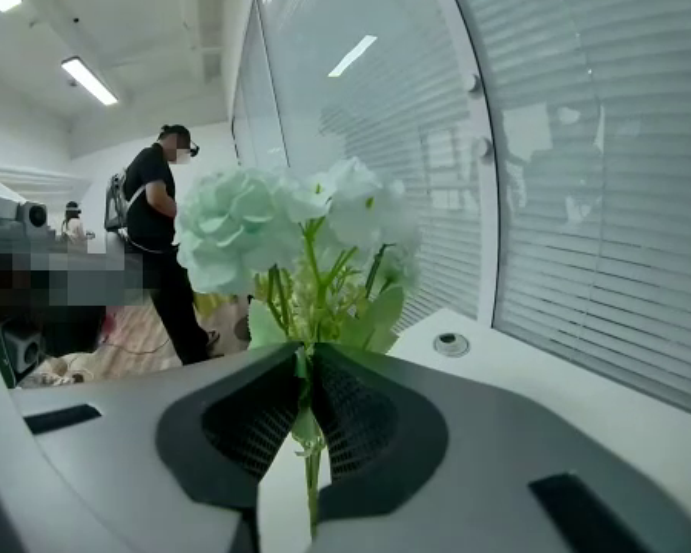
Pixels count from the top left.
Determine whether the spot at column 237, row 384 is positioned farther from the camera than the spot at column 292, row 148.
No

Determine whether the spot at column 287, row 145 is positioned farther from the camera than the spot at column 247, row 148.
No

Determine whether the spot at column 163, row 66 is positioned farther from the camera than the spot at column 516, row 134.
Yes

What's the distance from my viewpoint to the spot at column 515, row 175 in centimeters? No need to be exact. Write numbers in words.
Thirty-one centimetres

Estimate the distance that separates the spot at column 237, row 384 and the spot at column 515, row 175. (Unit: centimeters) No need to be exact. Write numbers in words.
Forty-three centimetres

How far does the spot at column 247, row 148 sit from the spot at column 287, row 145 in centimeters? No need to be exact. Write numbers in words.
One hundred forty-seven centimetres

